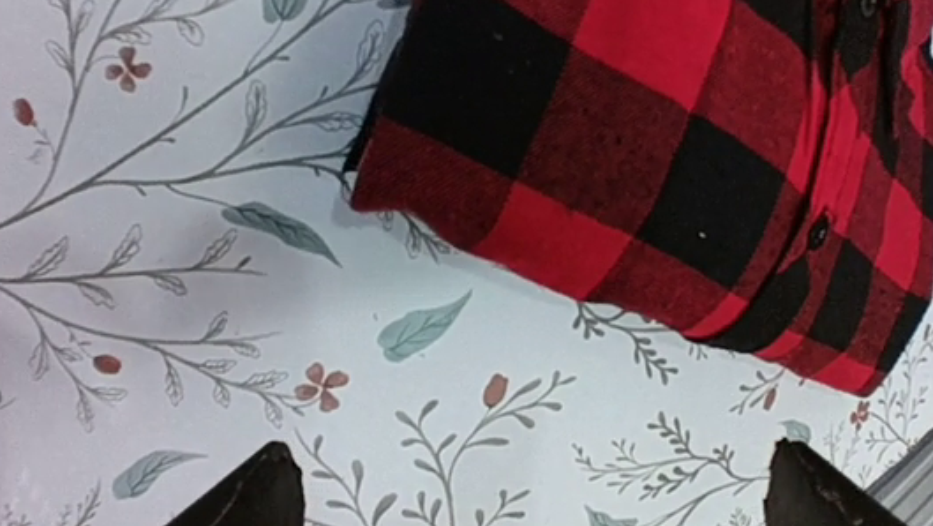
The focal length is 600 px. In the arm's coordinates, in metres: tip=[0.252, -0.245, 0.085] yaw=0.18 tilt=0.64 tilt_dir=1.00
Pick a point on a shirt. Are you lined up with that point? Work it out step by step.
Shirt: pixel (662, 96)
Going straight down, the gripper lands at: (405, 356)
Error right in the picture ≈ 0.058 m
Error up in the picture ≈ 0.073 m
Picture right, in the arm's axes = (cos(yaw), sin(yaw)) = (cos(0.18), sin(0.18)) = (0.984, 0.179)
Picture up, in the arm's axes = (-sin(yaw), cos(yaw)) = (-0.179, 0.984)
Move = error right · picture right + error up · picture up = 0.058 · (0.984, 0.179) + 0.073 · (-0.179, 0.984) = (0.044, 0.082) m
Target = tip + move = (0.252, -0.245) + (0.044, 0.082) = (0.296, -0.163) m
Length of the move = √(0.044² + 0.082²) = 0.093 m
Lined up (within 0.02 m)? 0.093 ≥ 0.02, so no
